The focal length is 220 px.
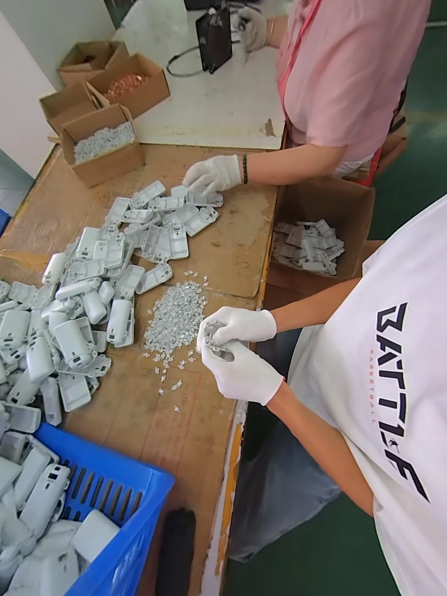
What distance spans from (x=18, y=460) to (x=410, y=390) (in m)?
0.61

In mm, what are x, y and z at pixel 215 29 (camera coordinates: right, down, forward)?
(-24, -815, 691)

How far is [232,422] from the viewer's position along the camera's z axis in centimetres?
41.9

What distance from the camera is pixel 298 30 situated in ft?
1.69

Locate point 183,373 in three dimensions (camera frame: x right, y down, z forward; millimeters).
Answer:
(-84, 160, 455)

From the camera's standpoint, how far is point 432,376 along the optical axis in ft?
0.67

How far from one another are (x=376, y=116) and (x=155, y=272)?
673 millimetres

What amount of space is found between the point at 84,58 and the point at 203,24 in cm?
45.4

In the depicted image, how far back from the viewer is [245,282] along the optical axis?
508mm

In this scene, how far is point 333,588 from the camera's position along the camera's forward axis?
2.683 feet

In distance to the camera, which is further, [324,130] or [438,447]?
[324,130]

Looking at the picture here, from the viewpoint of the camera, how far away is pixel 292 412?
32.0cm

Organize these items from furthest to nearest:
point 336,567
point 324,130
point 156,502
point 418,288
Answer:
point 336,567, point 324,130, point 156,502, point 418,288

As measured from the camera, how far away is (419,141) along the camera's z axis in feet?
4.19

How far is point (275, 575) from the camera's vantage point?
33.06 inches

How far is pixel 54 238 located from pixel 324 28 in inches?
28.93

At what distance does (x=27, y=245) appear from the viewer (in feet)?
2.02

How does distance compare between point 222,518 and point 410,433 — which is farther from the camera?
point 222,518

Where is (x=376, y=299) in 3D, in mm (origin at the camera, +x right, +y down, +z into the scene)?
(202, 3, 288)

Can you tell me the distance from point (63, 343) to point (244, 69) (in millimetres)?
973

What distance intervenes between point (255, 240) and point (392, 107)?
510 mm

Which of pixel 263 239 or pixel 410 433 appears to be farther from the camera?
pixel 263 239

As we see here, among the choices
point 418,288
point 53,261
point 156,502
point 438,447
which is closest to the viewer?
point 438,447
